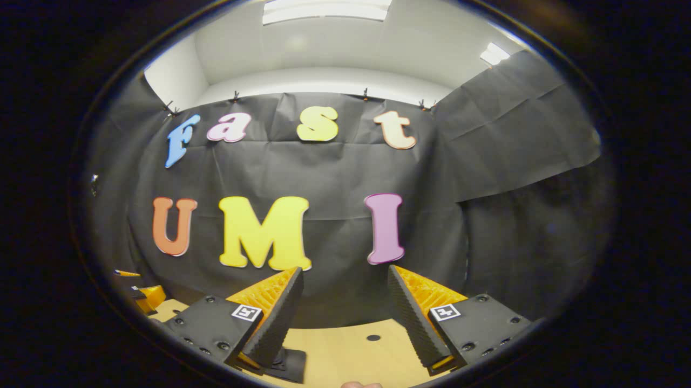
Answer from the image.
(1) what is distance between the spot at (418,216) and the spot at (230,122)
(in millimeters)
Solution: 1045 millimeters
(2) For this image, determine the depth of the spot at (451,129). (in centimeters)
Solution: 79 centimeters
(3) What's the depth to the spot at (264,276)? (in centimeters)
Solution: 51 centimeters
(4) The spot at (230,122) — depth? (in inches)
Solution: 25 inches
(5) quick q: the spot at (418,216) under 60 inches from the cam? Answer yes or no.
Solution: yes
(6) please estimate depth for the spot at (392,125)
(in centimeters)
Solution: 83 centimeters
